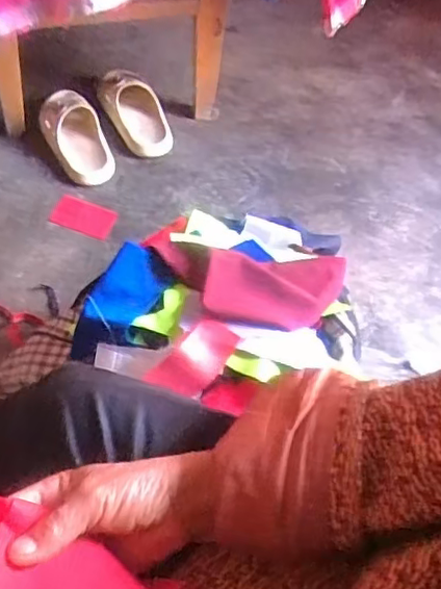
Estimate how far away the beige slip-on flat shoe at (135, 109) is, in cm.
116.2
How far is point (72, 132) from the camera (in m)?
1.10
